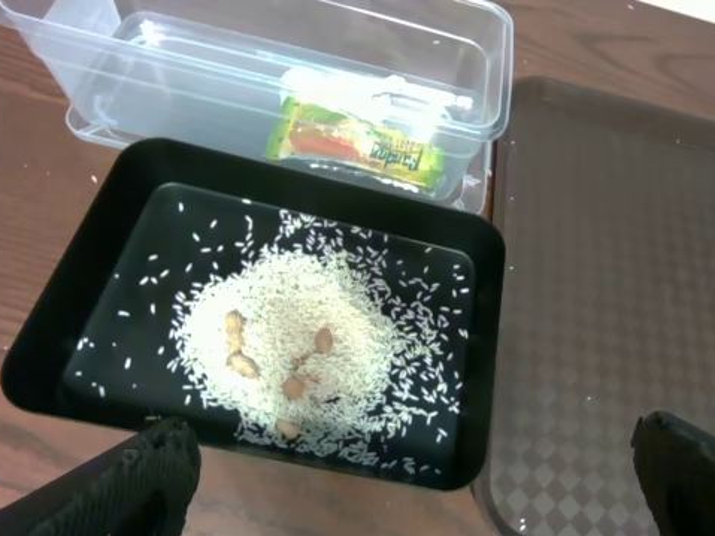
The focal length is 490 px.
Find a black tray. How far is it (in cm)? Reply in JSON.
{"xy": [167, 172], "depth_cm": 35.4}
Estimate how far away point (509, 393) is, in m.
0.343
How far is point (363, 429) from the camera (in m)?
0.314
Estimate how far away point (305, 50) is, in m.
0.428
